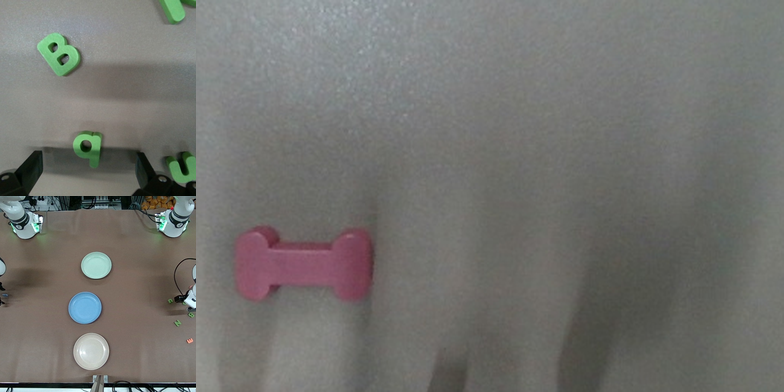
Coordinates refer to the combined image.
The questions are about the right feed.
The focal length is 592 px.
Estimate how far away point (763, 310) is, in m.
0.152
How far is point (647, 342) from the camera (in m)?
0.153
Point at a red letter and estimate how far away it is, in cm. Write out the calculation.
Pixel: (304, 264)
Edges: (234, 264), (373, 264)
Apparent span = 373 - 234 = 139 px
True span ≈ 3.4 cm
Distance = focal length * true span / apparent span = 592 * 3.4 / 139 = 14.5 cm
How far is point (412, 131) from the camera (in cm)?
14.5
